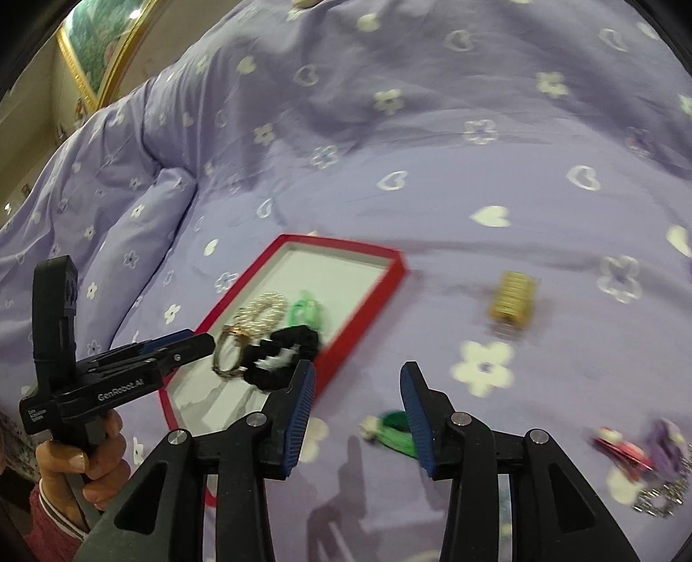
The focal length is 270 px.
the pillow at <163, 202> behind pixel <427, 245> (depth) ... 13.1 inches
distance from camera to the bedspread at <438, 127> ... 12.6 inches
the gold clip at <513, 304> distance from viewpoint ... 6.2 inches
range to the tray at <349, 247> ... 11.7 inches
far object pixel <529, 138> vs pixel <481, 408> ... Pixel <529, 138>
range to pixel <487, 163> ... 10.7 inches
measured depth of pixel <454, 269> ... 9.0 inches
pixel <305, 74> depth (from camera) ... 13.6 inches
